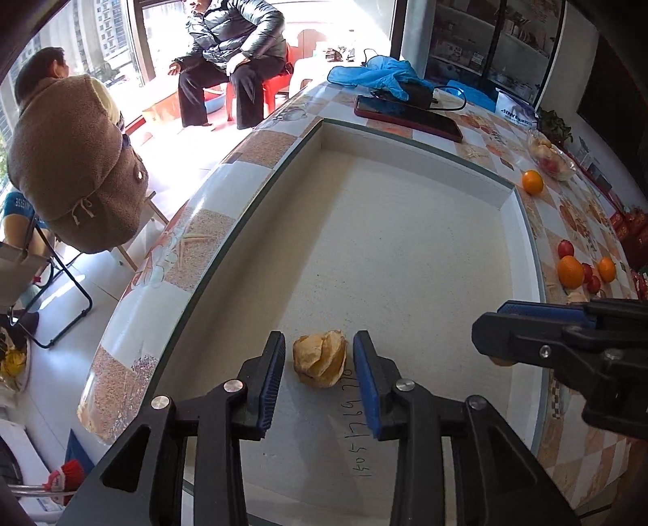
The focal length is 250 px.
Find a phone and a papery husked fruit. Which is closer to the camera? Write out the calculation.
Phone: at (407, 118), depth ≈ 27.8 cm
Papery husked fruit: at (321, 358), depth ≈ 11.1 cm
Compare the depths: 11.1 < 27.8
Closer: papery husked fruit
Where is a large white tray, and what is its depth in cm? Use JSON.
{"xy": [405, 227], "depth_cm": 18.2}
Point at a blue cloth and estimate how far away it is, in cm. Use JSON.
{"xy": [381, 77], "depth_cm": 30.1}
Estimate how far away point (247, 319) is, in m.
0.141
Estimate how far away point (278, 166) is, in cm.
16.3
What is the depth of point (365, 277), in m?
0.158
